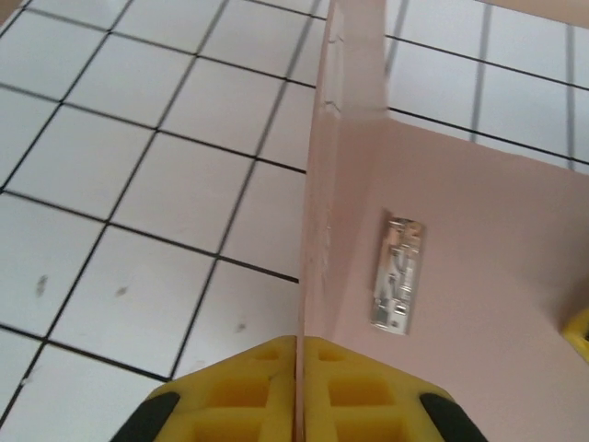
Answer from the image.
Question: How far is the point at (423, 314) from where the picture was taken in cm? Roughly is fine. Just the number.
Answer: 29

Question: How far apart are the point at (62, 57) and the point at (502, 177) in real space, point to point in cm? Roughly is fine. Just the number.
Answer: 46

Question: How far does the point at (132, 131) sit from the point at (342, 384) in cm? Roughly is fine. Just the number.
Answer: 34

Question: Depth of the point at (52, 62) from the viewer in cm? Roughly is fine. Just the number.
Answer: 37

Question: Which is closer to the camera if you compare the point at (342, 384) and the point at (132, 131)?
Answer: point at (342, 384)

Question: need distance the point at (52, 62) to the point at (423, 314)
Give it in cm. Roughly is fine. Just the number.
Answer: 43

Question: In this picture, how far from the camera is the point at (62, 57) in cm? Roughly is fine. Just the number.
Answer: 37

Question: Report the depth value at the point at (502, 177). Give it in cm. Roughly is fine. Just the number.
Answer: 35

